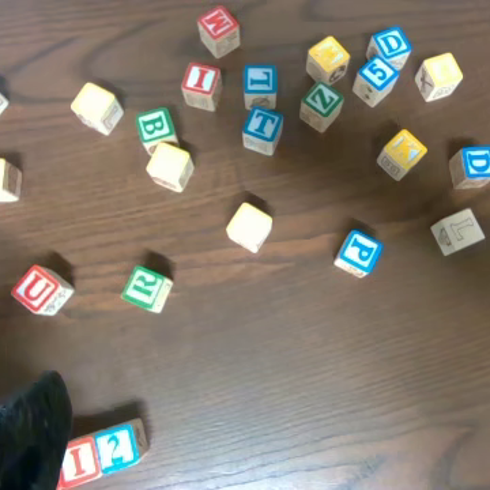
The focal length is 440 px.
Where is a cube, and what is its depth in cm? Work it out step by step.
Location: (456, 230)
Edges: (437, 240), (477, 223)
Size in pixels = √((477 − 437)² + (240 − 223)²) = 43 px
Actual size ≈ 3.7 cm
Depth = focal length × actual size / size in pixels = 440 × 3.7 / 43 = 37.9 cm
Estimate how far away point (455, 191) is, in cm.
43.2
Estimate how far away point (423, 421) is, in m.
0.383
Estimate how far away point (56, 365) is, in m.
0.379
